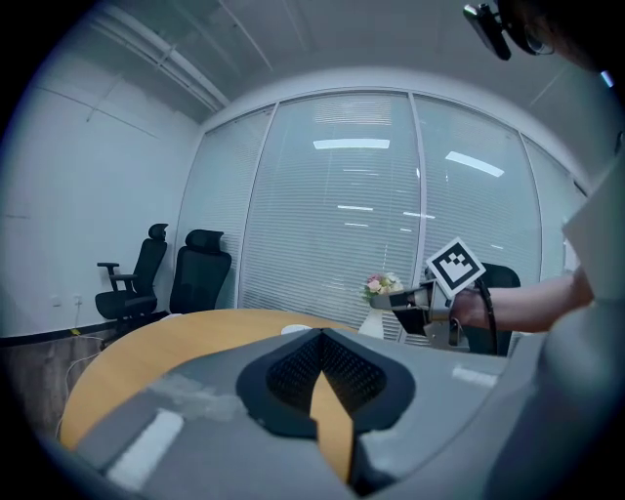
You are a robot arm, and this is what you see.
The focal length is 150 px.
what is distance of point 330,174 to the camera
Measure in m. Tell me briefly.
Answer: 0.809 m.
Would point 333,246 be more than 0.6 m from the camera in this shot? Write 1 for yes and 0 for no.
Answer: 1
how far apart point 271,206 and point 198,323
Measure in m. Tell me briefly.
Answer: I'd say 0.758 m.
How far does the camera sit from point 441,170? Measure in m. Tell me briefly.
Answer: It's roughly 0.621 m from the lens.
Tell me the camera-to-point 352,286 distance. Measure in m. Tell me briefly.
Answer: That's 0.760 m.
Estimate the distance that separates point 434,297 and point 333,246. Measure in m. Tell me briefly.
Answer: Straight line: 0.637 m.
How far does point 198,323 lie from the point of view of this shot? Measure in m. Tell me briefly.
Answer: Close to 0.469 m.
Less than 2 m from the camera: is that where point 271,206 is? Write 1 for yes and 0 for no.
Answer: 1
